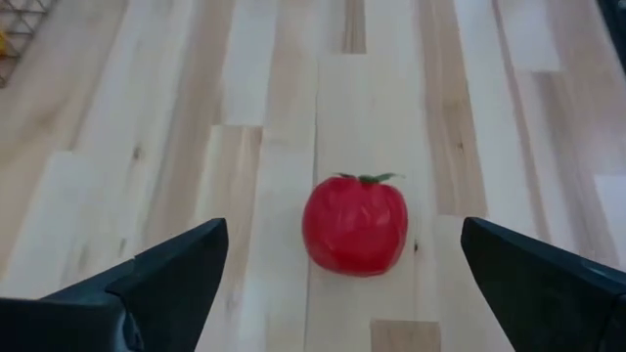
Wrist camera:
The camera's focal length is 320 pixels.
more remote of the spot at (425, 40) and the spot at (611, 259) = spot at (425, 40)
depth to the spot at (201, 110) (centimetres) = 27.4
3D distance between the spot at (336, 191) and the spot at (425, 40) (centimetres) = 20.3
